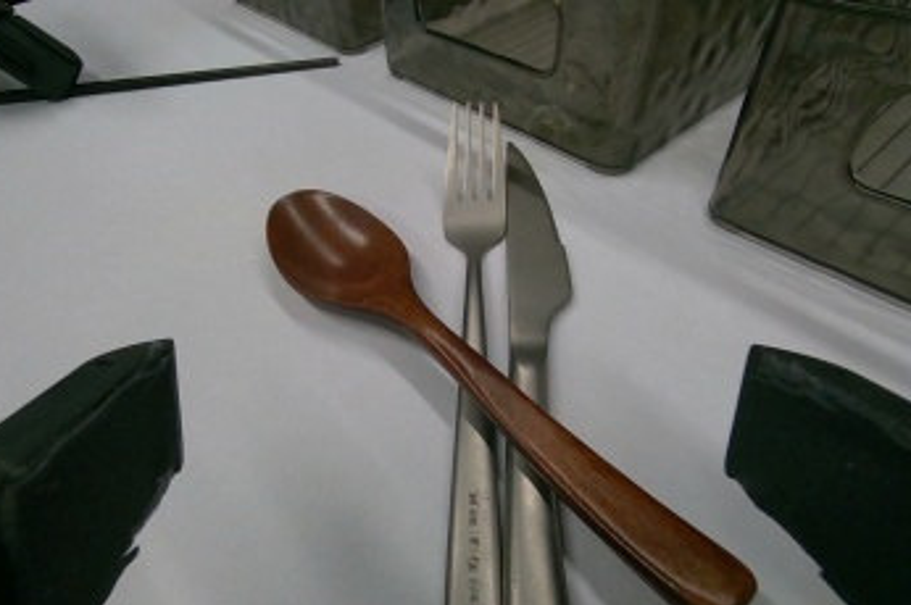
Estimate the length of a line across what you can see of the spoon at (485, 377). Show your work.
Physical size ≈ 17.4 cm
Edge pixels: (275, 203), (749, 596)
Apparent size = sqrt((749 - 275)^2 + (596 - 203)^2) = 616 px
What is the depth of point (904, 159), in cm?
15.1
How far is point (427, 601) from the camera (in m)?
0.130
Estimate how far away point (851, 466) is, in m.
0.069
